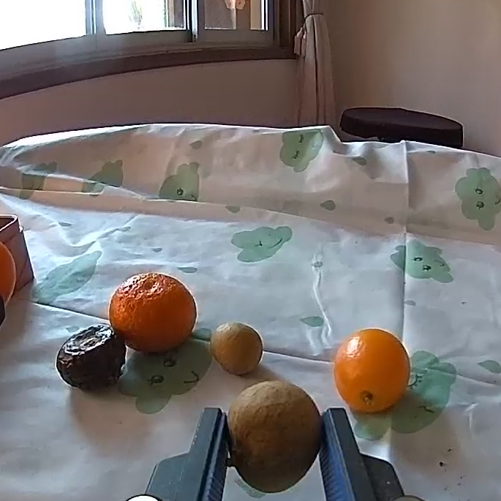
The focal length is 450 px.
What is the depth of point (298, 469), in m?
0.106
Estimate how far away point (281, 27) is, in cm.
204.7
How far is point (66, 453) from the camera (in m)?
0.176
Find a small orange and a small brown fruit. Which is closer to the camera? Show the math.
Small orange: pixel (371, 369), depth ≈ 19.0 cm
Small brown fruit: pixel (237, 347), depth ≈ 21.6 cm
Depths: 19.0 < 21.6
Closer: small orange
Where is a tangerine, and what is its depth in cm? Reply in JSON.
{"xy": [153, 311], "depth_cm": 22.2}
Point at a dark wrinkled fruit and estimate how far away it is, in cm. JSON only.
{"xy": [91, 358], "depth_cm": 20.0}
